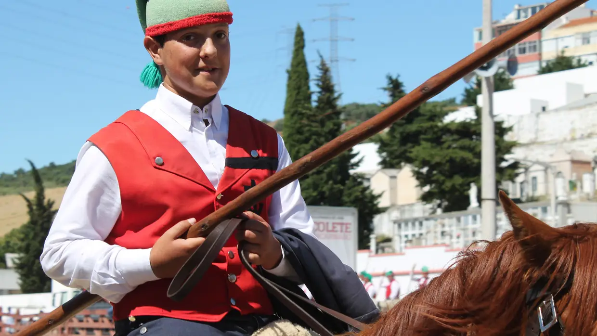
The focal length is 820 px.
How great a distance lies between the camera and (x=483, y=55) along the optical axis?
77.9 inches

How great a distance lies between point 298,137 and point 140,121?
1539 inches

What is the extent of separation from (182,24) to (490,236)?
1059 cm

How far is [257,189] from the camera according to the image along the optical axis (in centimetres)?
232

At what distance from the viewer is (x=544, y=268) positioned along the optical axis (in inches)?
72.4

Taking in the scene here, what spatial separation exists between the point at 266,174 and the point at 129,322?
25.5 inches

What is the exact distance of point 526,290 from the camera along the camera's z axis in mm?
1857

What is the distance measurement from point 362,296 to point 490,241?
25.7 inches

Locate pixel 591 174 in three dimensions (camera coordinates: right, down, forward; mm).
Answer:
(16278, 361, 45406)

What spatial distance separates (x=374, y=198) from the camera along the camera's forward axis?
41969mm

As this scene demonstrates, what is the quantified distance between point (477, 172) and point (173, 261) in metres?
40.4

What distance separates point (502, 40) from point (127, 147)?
1.18m

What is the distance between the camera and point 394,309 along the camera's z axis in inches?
83.0

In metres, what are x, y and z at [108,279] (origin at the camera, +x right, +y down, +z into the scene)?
(-0.56, 0.33, 2.39)

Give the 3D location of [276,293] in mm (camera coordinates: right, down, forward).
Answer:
(-68, 381, 2482)

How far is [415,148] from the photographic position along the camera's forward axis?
45469mm

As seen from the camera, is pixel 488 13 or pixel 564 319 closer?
pixel 564 319

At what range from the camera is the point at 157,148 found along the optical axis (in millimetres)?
2518

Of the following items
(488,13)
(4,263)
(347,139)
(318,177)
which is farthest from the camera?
(4,263)

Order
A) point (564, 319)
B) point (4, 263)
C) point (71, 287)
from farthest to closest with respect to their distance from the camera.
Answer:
point (4, 263)
point (71, 287)
point (564, 319)

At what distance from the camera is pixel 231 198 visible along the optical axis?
257 cm

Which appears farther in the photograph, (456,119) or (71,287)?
(456,119)

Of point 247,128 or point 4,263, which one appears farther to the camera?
point 4,263
